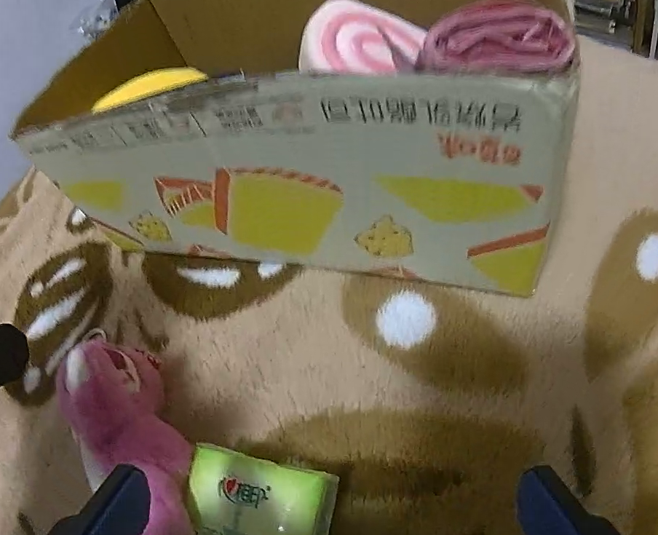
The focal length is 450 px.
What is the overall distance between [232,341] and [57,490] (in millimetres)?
136

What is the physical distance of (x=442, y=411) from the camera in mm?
167

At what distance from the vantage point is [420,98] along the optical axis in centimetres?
11.4

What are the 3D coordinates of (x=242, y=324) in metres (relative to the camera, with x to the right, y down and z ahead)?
(-0.042, 0.027, 0.215)

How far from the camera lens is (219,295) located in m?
0.231

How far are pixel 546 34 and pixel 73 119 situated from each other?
169 millimetres

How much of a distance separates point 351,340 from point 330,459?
0.053 m

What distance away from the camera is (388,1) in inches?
8.72

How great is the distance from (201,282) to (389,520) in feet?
0.516

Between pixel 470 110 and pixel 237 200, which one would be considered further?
pixel 237 200

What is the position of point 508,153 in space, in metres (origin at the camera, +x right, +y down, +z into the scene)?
(0.051, -0.034, 0.121)

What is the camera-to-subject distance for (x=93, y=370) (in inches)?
6.03

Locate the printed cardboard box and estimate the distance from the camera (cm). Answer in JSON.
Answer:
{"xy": [335, 184], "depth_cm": 15.8}

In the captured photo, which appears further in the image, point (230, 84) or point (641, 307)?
point (641, 307)

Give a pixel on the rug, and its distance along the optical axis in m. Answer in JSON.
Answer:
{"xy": [480, 367], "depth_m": 0.173}

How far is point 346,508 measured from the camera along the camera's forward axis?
0.155 m

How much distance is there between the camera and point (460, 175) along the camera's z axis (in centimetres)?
13.6

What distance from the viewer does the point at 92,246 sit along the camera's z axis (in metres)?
0.280
